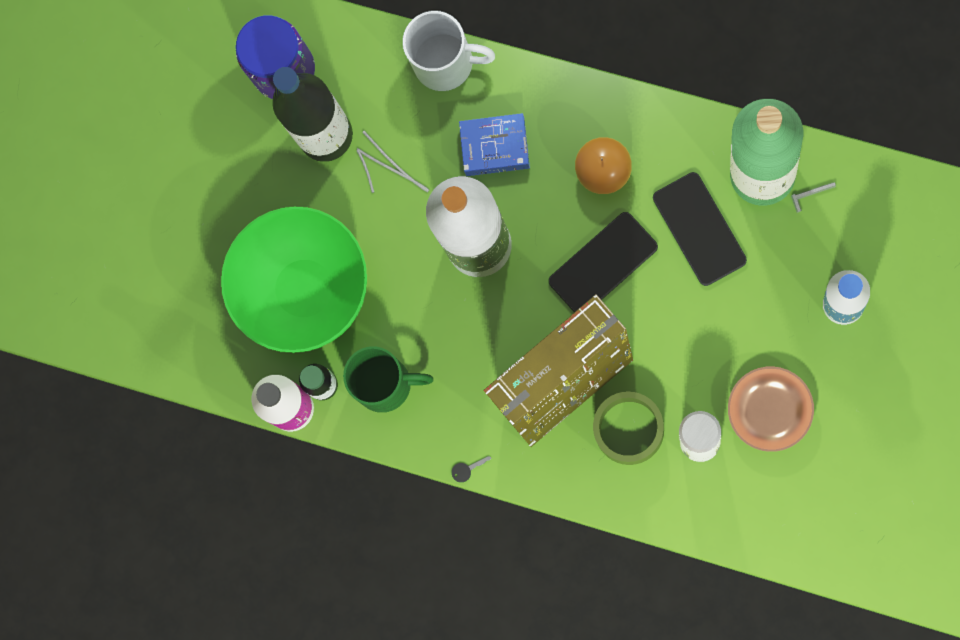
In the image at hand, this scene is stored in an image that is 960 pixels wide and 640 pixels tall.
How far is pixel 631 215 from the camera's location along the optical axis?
3.017m

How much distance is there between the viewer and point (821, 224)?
9.835 feet

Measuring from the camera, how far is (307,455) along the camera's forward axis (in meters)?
3.820

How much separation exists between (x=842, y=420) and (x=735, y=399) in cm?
14.3

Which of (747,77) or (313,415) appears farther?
(747,77)

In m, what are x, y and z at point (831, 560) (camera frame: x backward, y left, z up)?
(-2.930, -0.457, -0.313)

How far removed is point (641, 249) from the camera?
9.869 feet

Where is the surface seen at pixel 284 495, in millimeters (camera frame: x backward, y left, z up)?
(-3813, 331, -297)

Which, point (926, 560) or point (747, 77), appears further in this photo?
point (747, 77)

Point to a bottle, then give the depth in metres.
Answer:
(311, 115), 2.876 metres

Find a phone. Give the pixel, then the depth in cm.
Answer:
(699,229), 300.4 cm

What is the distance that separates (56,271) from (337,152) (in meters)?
0.422

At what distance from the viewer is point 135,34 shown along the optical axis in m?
3.132

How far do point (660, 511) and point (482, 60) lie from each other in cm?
65.2

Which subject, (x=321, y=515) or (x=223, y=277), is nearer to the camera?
(x=223, y=277)

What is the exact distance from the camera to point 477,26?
3903 mm

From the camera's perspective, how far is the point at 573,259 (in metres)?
3.015

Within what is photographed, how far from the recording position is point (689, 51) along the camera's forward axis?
3859 millimetres

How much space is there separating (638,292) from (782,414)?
0.251m
